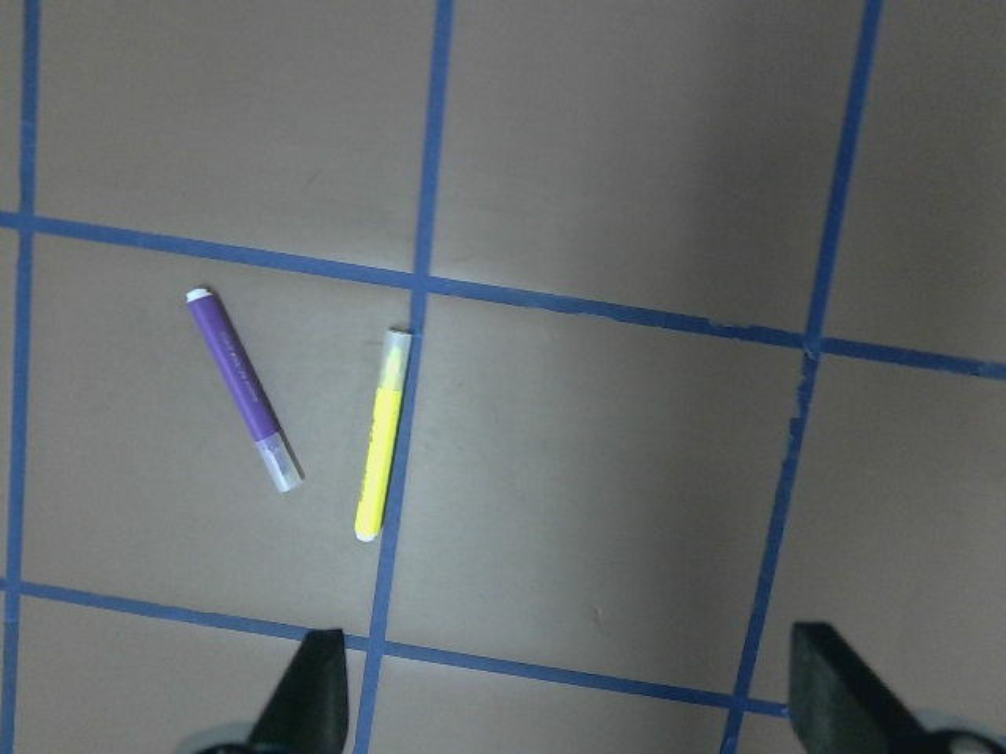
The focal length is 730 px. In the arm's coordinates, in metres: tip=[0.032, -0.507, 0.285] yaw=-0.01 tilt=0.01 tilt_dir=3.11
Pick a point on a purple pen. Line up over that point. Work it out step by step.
Purple pen: at (205, 305)
Where the gripper would land: (537, 418)
Offset right in the image ≈ -0.198 m
Offset up in the image ≈ 0.074 m
Image right, in the arm's axes = (cos(yaw), sin(yaw)) = (cos(-0.01), sin(-0.01)) = (1.000, -0.010)
Image up, in the arm's axes = (-sin(yaw), cos(yaw)) = (0.010, 1.000)
Move = offset right × image right + offset up × image up = -0.198 × (1.000, -0.010) + 0.074 × (0.010, 1.000) = (-0.197, 0.076) m
Target = tip + move = (0.032, -0.507) + (-0.197, 0.076) = (-0.165, -0.431) m
Distance to move = √((-0.197)² + 0.076²) = 0.211 m
Already lined up (within 0.02 m)? 0.211 ≥ 0.02, so no
